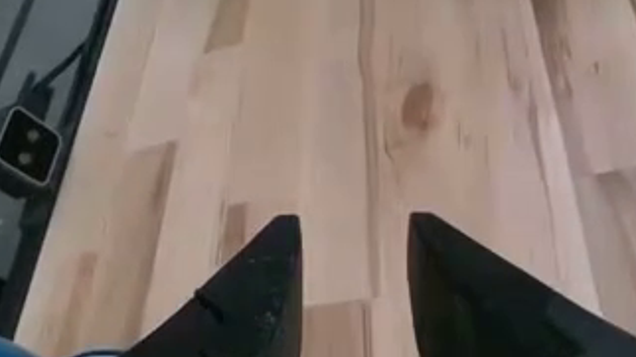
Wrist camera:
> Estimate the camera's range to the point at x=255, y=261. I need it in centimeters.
8.6
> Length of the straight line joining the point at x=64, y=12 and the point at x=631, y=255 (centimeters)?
244.0
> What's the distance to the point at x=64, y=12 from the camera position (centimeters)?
234.3
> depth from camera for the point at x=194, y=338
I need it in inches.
2.6
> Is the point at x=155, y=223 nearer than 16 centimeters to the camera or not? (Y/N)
N.
